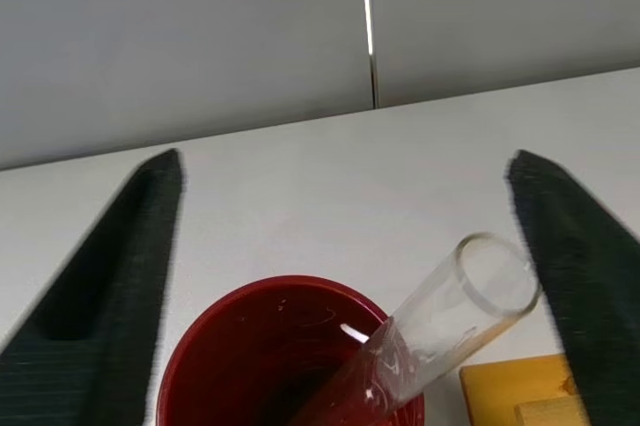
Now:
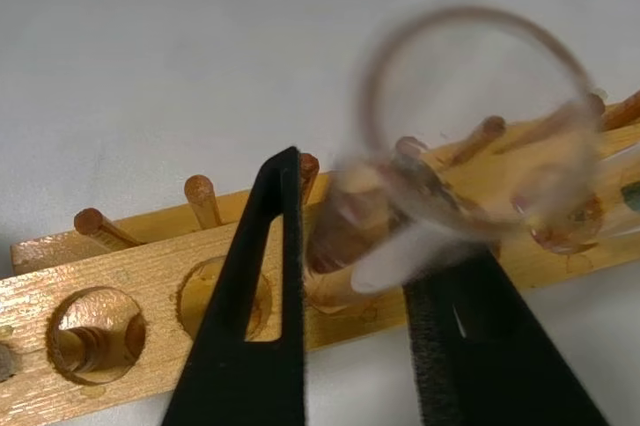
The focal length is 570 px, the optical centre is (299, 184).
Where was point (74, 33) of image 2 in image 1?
[477, 189]
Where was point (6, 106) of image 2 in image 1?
[427, 246]
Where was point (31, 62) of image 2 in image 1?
[444, 211]
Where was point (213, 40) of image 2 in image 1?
[603, 200]
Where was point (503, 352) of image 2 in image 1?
on the gripper
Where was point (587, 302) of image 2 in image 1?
out of view
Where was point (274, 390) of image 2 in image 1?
on the gripper
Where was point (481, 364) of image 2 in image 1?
on the gripper
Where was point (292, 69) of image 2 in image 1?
out of view
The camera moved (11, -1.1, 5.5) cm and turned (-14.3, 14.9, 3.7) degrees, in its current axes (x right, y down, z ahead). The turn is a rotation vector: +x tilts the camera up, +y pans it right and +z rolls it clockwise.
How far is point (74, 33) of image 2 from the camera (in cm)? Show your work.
In image 1: (477, 189)
Lens distortion: small
With the camera's turn undone = (477, 189) rotated by (14.3, -14.9, -3.7) degrees = (321, 40)
Parallax in x = 321 - 74 = 247 px
Pixels from centre = 321 - 299 = 22 px
Depth = (focal length × move right - pixels from centre × move ahead) / parallax = (570 × 11 - 22 × 5.5) / 247 = (6270 - 121) / 247 = 6149 / 247 = 24.9 cm
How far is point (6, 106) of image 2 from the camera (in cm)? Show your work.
In image 1: (427, 246)
Lens distortion: small
With the camera's turn undone = (427, 246) rotated by (14.3, -14.9, -3.7) degrees = (275, 99)
Parallax in x = 275 - 6 = 269 px
Pixels from centre = 275 - 299 = -24 px
Depth = (focal length × move right - pixels from centre × move ahead) / parallax = (570 × 11 - (-24) × 5.5) / 269 = (6270 - (-132)) / 269 = 6402 / 269 = 23.8 cm
